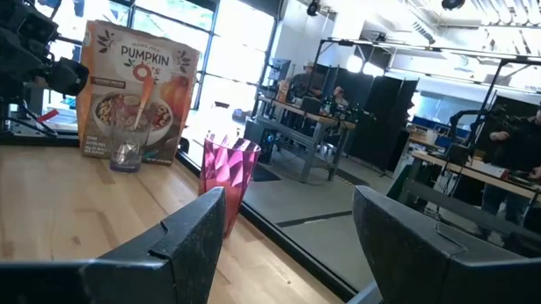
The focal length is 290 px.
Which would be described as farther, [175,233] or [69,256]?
[69,256]

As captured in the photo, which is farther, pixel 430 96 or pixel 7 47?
pixel 430 96

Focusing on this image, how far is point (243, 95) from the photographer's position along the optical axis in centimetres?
513.8

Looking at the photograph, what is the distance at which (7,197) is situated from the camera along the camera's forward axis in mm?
401

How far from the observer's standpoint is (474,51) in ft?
15.29

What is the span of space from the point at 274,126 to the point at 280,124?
88 millimetres

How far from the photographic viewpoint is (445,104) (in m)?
4.93

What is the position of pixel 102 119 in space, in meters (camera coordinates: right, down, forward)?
(-0.353, -0.067, 0.602)

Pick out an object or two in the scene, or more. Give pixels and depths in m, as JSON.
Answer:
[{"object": "orange-handled spoon", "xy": [141, 105], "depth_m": 0.628}]

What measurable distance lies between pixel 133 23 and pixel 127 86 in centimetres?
431.1

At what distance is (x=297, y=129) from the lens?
375.6cm

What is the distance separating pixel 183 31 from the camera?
447.3 cm

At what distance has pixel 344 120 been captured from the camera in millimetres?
3439

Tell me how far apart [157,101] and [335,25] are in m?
5.50

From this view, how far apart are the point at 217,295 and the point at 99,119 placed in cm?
45.8

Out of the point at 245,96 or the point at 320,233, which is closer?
the point at 320,233

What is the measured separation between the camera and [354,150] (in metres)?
4.46

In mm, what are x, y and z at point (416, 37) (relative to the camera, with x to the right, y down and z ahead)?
(2721, -2139, 5337)
